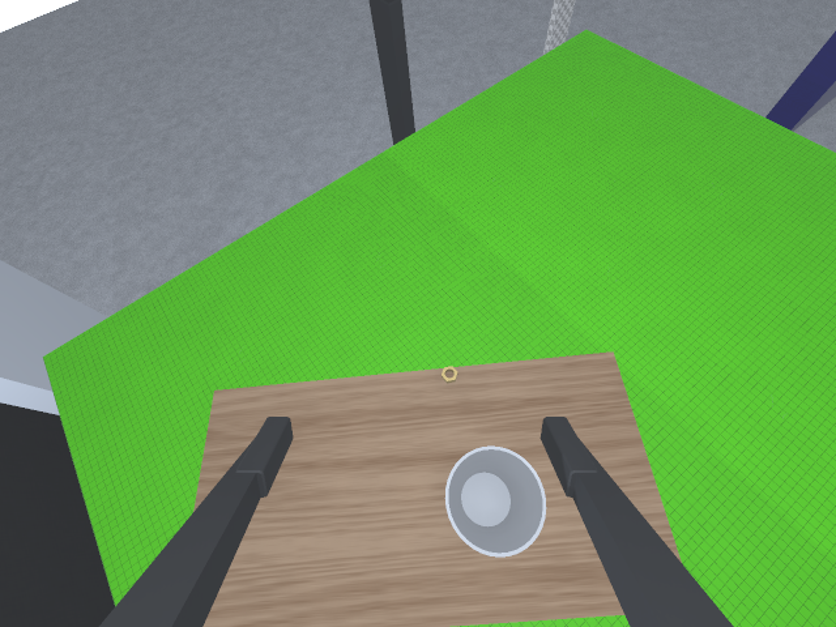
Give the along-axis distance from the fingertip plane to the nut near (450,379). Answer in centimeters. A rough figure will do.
About 32cm
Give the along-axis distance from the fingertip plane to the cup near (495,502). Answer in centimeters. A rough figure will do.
About 21cm
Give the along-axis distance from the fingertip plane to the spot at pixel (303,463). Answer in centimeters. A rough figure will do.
About 26cm
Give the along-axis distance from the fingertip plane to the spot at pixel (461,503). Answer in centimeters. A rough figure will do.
About 21cm
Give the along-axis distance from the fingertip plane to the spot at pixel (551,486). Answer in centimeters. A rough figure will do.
About 22cm
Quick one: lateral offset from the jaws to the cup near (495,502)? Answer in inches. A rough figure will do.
4in right
